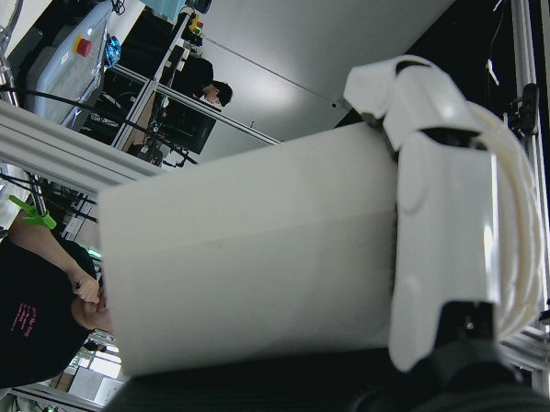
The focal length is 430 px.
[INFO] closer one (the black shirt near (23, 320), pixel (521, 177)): pixel (521, 177)
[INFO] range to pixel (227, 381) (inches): 4.5
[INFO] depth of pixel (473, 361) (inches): 3.1
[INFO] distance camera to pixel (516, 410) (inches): 2.9
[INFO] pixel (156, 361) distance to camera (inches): 4.6
